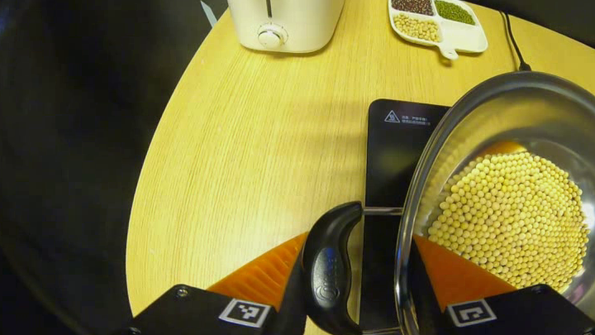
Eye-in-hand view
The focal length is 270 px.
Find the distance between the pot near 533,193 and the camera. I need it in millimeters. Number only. 152
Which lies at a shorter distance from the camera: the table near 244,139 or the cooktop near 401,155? cooktop
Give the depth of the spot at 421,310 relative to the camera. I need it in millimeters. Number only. 78
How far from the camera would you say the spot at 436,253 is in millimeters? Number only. 107
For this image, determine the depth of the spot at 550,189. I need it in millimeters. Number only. 148
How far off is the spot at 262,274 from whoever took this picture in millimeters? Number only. 107
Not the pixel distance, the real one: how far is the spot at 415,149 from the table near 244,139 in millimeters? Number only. 166
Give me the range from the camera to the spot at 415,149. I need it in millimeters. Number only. 186
